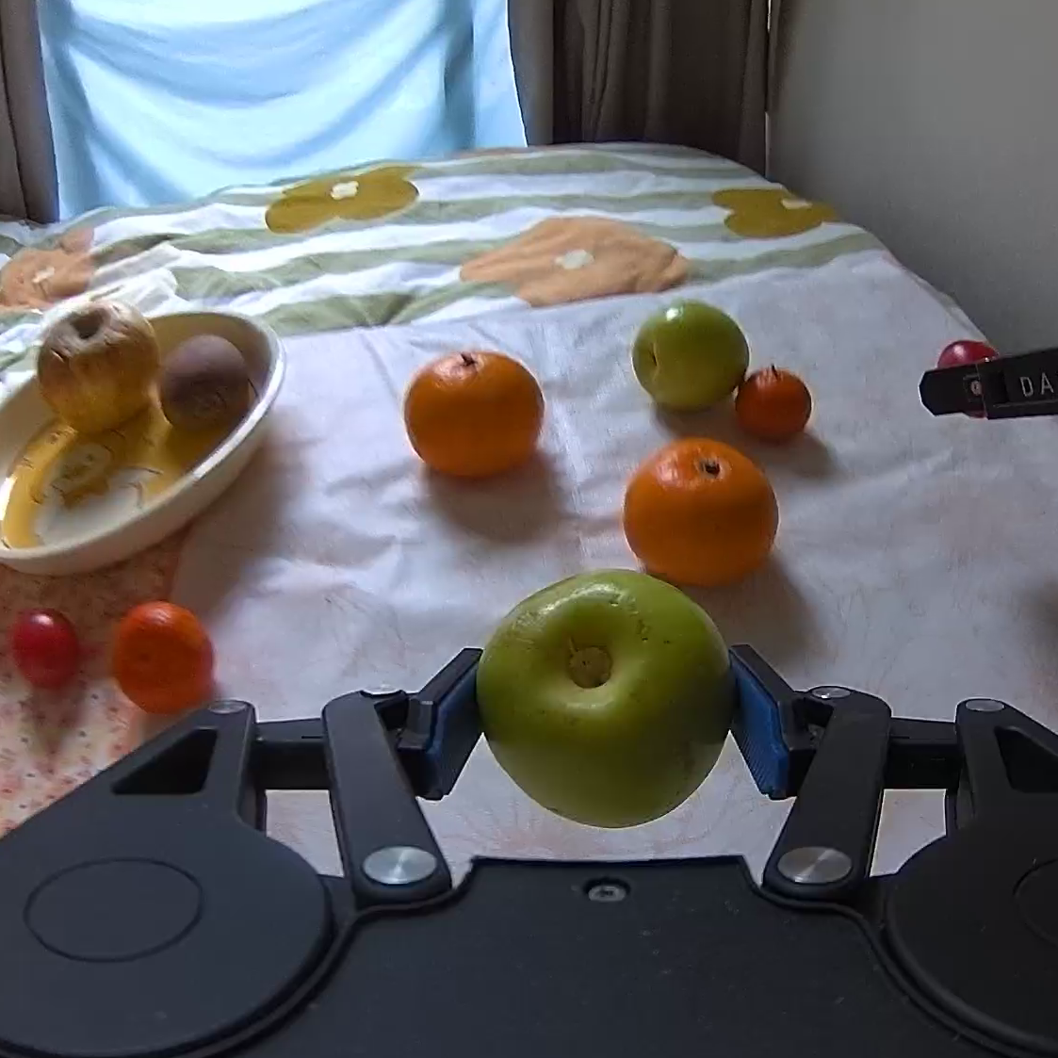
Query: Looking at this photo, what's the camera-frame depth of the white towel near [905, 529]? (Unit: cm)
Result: ~28.8 centimeters
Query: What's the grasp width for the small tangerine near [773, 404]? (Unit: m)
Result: ~0.036 meters
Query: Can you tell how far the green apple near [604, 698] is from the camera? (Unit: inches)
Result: ~4.5 inches
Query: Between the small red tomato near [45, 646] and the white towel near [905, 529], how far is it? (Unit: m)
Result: ~0.356 meters
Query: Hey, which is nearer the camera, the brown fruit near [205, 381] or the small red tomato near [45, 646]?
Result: The small red tomato
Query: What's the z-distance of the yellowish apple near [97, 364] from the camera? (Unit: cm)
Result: ~27.9 centimeters
